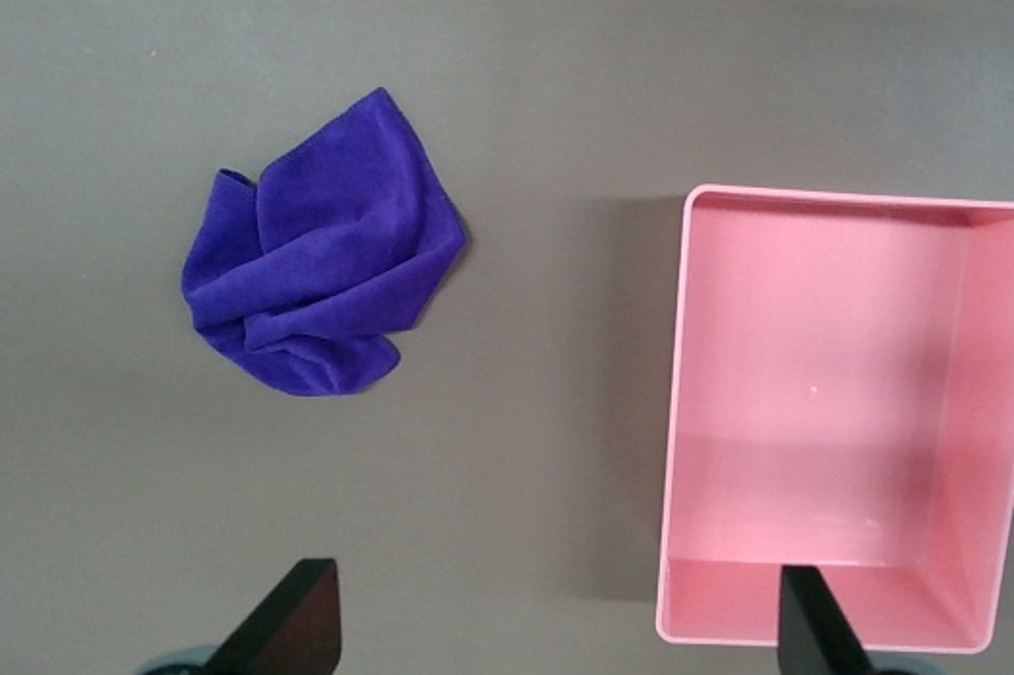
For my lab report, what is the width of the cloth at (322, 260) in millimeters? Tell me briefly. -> For the cloth at (322, 260), the width is 212 mm.
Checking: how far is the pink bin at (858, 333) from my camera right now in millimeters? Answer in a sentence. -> The photo places the pink bin at (858, 333) at a depth of 582 mm.
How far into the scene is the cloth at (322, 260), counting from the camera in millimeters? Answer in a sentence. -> The cloth at (322, 260) has a depth from the camera of 545 mm.
